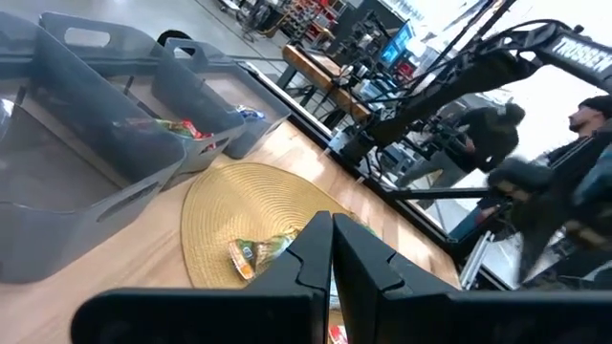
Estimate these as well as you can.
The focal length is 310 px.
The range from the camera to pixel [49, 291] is 20.5 cm.
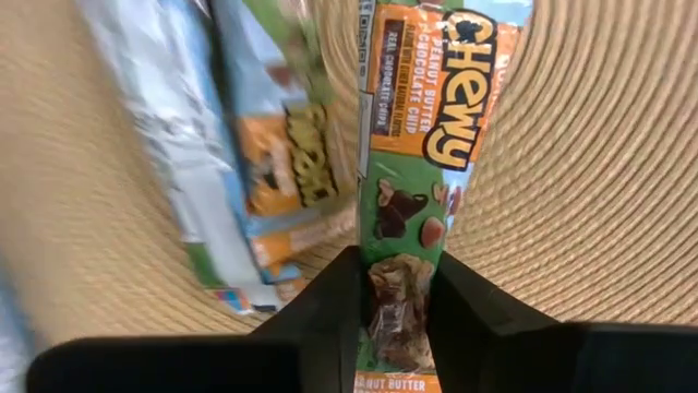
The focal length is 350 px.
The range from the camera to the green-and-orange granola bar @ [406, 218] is 8.4 cm.
